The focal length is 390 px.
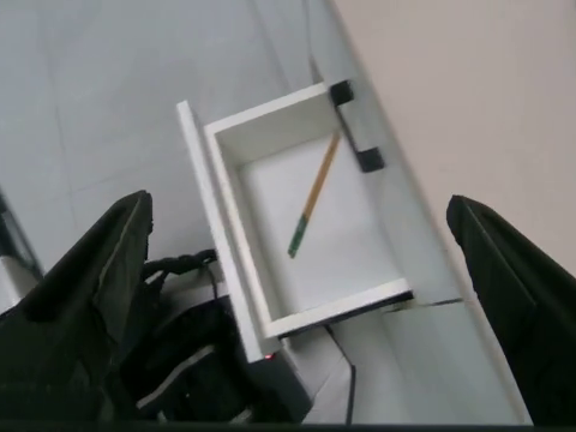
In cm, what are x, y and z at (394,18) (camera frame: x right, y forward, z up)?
(7.8, 28.7, 14.6)

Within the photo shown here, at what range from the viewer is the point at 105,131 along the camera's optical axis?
113.7cm

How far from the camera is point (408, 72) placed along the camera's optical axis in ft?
0.899

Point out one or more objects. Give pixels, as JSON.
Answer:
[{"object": "open drawer", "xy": [221, 239]}]

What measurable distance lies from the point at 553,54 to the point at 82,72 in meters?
1.288

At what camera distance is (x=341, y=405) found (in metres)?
0.740

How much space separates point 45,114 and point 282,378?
1.080m

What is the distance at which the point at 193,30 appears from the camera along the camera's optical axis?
3.727 ft

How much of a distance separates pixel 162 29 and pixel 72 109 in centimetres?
37.4

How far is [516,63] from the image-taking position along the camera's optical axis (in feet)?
0.891

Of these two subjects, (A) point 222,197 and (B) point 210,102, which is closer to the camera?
(A) point 222,197

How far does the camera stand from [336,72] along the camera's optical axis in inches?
15.40

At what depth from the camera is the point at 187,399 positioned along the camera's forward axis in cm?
80.5

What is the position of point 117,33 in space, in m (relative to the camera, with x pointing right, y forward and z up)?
(-0.539, 1.191, 0.578)

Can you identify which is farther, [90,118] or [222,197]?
[90,118]

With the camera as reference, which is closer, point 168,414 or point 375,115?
point 375,115

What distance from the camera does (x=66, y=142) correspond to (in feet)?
3.795

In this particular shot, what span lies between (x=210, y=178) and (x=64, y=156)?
85.6cm
